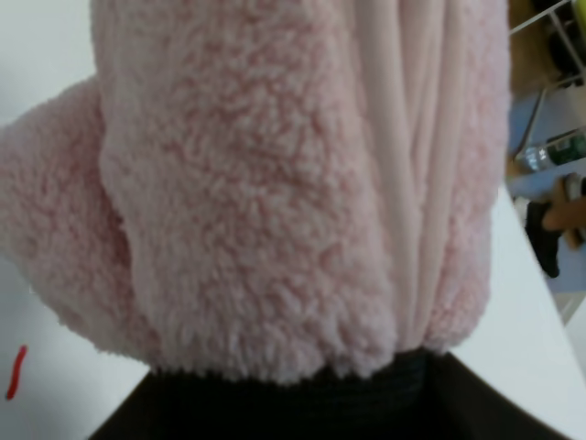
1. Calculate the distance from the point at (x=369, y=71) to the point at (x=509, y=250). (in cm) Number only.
47.2
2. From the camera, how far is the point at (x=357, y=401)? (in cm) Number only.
7.9
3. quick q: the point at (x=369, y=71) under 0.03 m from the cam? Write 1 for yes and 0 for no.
0
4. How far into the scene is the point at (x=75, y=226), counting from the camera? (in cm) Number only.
8.5
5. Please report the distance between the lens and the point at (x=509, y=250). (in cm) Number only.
50.1
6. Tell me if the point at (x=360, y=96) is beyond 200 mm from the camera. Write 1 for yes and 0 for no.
0
